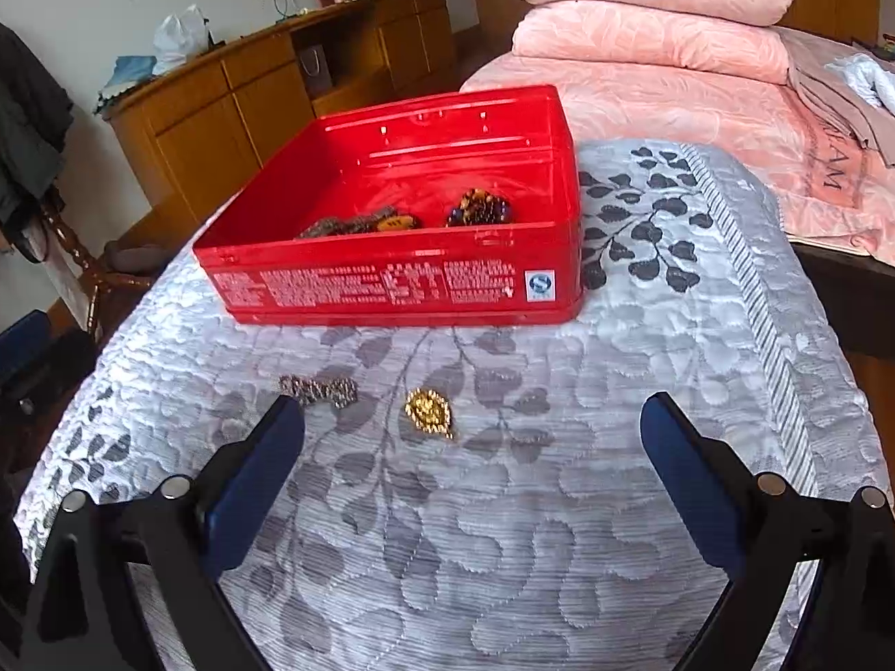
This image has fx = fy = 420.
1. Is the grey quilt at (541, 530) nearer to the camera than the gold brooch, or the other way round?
The grey quilt
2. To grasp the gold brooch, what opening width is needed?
25 millimeters
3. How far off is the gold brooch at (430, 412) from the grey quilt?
79 millimeters
